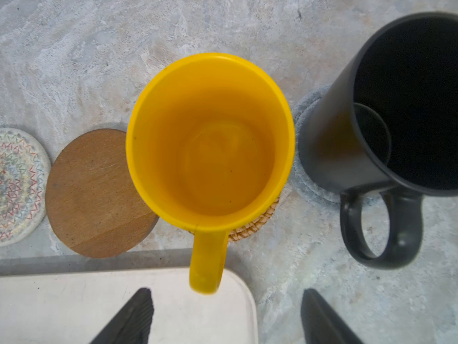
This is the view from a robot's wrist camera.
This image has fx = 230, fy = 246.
Q: So if I just push forward from here, do I pass within 2 inches of the yellow cup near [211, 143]?
A: Yes
Q: Approach-axis distance from fingertips to the yellow cup, please. Use inches. Roughly is fine. Say it as you would aloud.
A: Five inches
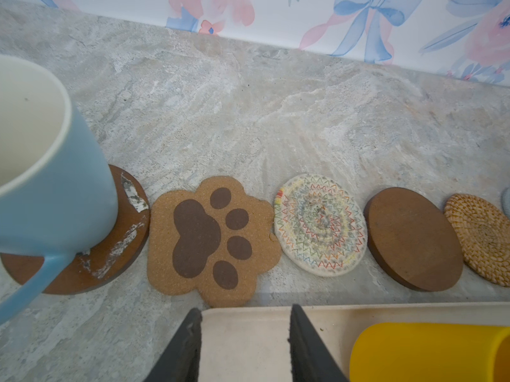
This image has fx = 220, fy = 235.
Q: So if I just push forward from here, do I pass within 0.9 inches of the brown paw-shaped coaster near [214, 244]?
A: No
Q: Approach-axis distance from fingertips to the dark brown round coaster near [413, 243], please. Use inches. Roughly is fine. Say it as you would aloud.
A: Five inches
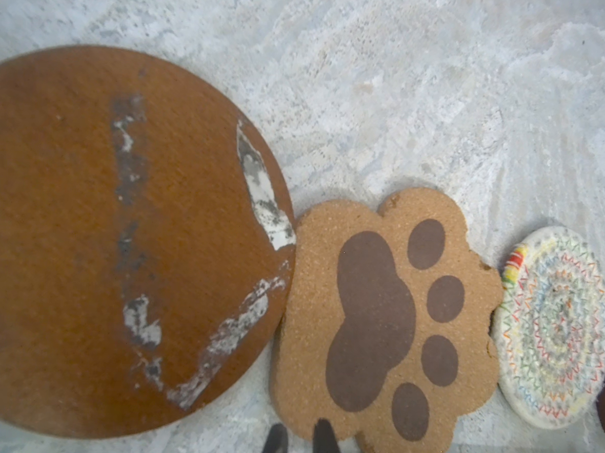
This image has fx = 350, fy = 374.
Q: Approach-axis distance from fingertips to the dark brown round coaster near [88, 238], please. Use inches. Roughly is fine. Say it as you would aloud.
A: One inch
